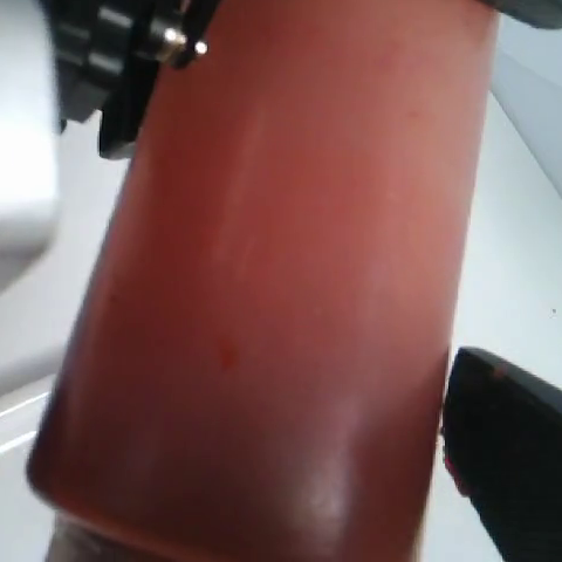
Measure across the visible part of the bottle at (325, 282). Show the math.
Actual span ≈ 6.5 cm
Edges: (101, 250), (456, 302)
Span in the image = √((456 − 101)² + (302 − 250)²) = 359 px
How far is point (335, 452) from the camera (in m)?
0.088
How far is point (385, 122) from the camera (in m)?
0.097
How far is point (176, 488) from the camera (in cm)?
8.6
